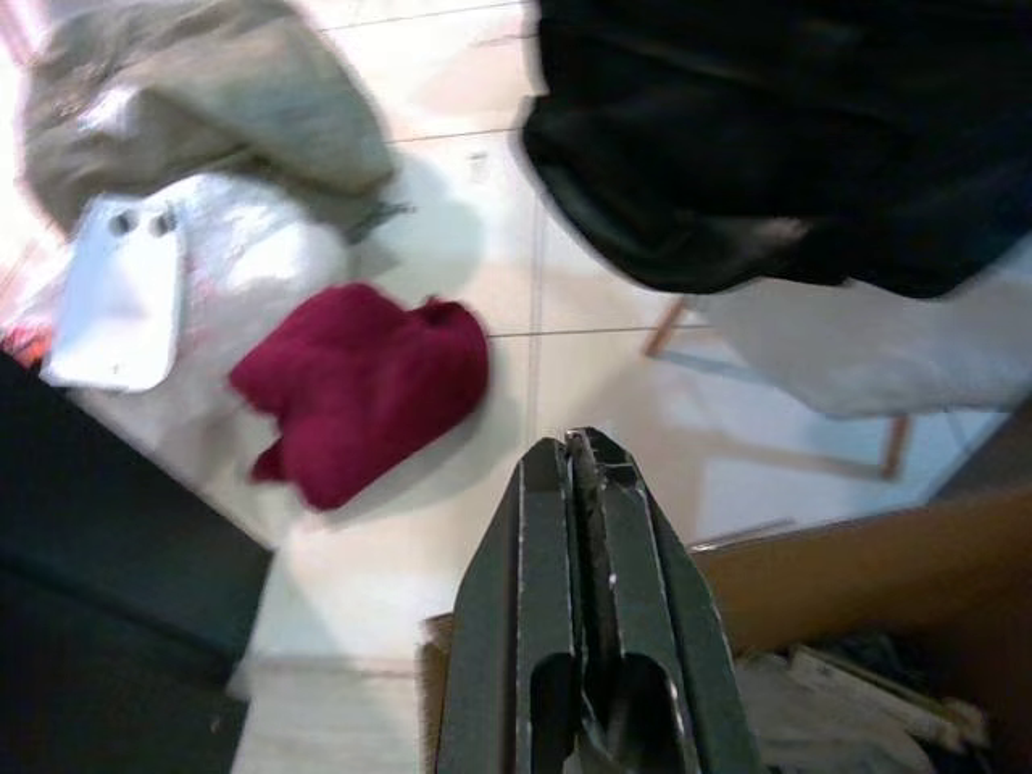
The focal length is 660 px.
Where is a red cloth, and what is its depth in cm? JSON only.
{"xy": [363, 378], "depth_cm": 86.8}
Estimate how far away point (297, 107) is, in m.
0.974
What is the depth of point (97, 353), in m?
0.840
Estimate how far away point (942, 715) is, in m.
0.571
